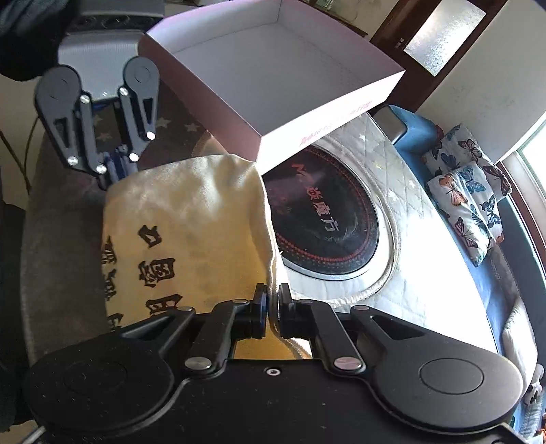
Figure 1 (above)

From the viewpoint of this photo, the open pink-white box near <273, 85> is 36.7 cm away.
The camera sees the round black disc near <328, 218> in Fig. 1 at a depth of 32.8 cm.
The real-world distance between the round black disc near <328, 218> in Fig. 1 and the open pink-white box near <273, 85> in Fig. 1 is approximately 23.1 cm.
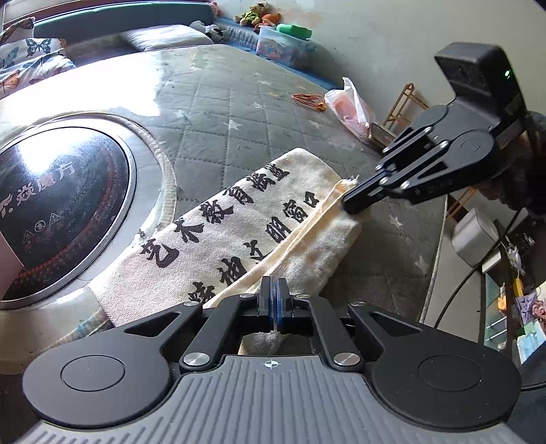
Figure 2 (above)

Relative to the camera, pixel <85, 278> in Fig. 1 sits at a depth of 16.8 cm.
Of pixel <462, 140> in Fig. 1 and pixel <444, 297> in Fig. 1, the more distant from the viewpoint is pixel <462, 140> in Fig. 1.
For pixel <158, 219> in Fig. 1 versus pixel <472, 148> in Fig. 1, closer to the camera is pixel <158, 219> in Fig. 1.
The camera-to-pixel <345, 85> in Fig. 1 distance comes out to 39.5 cm.
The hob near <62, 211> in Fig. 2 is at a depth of 17.0 cm.
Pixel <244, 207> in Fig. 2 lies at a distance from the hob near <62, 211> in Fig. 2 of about 17.0 cm.
